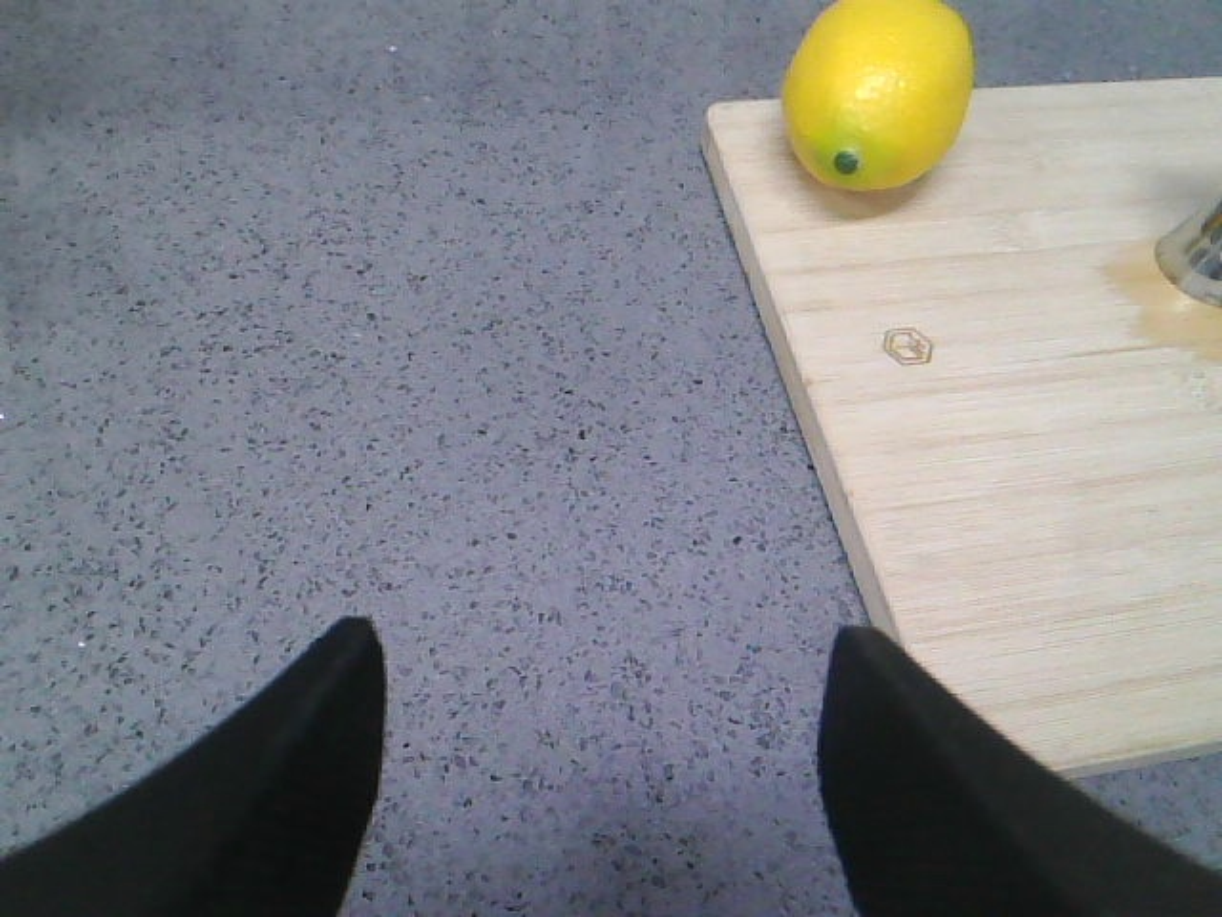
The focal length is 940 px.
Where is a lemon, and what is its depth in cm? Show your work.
Location: (875, 94)
Edge pixels: (781, 95), (969, 95)
Apparent size = 969 - 781 = 188 px
Actual size: about 6.4 cm
Depth = focal length * actual size / apparent size = 940 * 6.4 / 188 = 32.0 cm
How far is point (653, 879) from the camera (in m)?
0.24
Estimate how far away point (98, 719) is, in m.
0.25
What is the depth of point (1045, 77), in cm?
45.3
